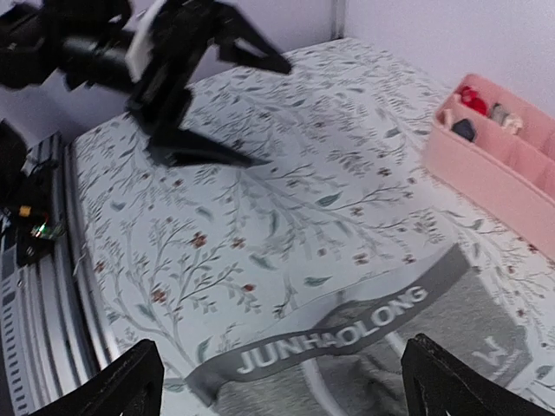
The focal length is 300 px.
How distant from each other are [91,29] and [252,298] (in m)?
0.280

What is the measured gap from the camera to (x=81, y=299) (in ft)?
0.897

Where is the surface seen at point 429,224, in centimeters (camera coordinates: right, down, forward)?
(17.7, 2.2, 31.5)

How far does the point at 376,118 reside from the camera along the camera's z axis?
17.22 inches

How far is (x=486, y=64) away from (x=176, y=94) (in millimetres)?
563

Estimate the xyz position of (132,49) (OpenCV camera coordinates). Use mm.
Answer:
(-99, -105, 163)

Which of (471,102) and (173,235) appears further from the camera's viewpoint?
(471,102)

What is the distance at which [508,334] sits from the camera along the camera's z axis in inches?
8.91

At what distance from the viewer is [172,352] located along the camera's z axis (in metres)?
0.242

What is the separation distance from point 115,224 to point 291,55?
0.494 m

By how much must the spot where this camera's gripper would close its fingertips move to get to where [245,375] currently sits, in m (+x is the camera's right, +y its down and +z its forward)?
(-0.029, 0.087, 0.121)

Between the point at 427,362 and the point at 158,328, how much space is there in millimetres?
254

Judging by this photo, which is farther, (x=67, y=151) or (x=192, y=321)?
(x=67, y=151)

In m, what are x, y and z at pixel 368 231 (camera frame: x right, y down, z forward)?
(0.099, 0.029, 0.314)

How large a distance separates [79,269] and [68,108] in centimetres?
37.6

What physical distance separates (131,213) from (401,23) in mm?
674

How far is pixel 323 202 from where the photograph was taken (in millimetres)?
341

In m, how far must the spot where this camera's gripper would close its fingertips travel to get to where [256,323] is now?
0.177

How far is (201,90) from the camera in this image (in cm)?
50.8

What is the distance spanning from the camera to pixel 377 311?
260mm

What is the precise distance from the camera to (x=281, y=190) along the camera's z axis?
0.355 m

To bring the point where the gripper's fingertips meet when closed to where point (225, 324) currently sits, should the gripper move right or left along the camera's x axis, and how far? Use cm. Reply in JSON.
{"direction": "left", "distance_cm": 5.1}

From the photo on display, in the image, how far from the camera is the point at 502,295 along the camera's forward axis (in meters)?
0.253

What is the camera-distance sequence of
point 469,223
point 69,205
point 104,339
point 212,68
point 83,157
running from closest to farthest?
point 104,339 < point 469,223 < point 69,205 < point 83,157 < point 212,68

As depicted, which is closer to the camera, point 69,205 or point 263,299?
point 263,299

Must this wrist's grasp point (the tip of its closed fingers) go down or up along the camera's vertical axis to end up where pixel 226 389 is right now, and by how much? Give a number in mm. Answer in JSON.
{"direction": "down", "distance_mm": 104}

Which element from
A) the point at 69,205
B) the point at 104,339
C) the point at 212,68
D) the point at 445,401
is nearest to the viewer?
the point at 445,401
